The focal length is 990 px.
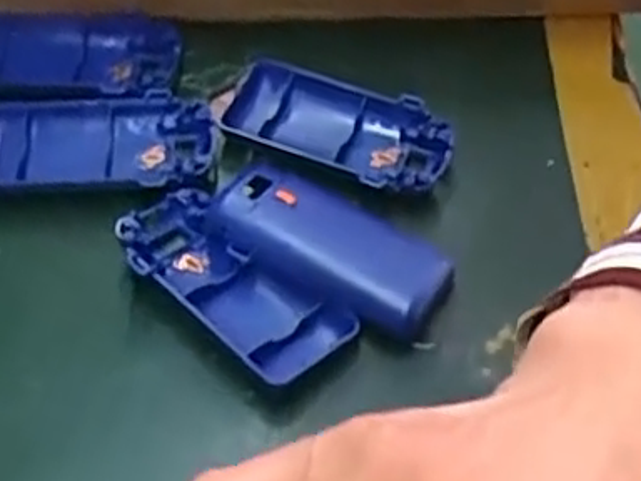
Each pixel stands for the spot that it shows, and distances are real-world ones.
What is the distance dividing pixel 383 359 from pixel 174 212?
4.03 inches

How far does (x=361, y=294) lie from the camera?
36.1cm

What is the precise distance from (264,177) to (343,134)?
45 mm

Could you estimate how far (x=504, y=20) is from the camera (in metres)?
0.491

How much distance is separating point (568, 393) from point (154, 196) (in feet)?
0.727

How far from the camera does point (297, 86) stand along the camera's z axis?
1.435 feet

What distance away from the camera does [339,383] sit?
36.0cm

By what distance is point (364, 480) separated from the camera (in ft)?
0.614

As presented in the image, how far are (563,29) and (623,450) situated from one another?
0.328 meters

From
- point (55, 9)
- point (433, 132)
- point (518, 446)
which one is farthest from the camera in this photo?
point (55, 9)

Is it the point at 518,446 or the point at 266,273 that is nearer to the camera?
the point at 518,446

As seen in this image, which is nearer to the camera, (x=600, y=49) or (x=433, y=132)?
(x=433, y=132)

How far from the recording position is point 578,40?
0.484 metres

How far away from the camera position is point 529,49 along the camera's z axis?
1.659 ft

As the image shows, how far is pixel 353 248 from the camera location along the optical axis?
374mm

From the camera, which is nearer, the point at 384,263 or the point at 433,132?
the point at 384,263

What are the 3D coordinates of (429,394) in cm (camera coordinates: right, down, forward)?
(4.0, 5.6, 35.8)

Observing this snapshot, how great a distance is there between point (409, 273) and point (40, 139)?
0.166 metres

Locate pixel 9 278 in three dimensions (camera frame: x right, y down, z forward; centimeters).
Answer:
(-11.7, 1.4, 38.1)

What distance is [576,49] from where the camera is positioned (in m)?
0.475

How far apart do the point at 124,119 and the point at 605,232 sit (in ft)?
0.679

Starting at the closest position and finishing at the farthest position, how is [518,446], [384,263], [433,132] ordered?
[518,446]
[384,263]
[433,132]

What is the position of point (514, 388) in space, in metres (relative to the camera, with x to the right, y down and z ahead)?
(0.045, 0.034, 0.225)
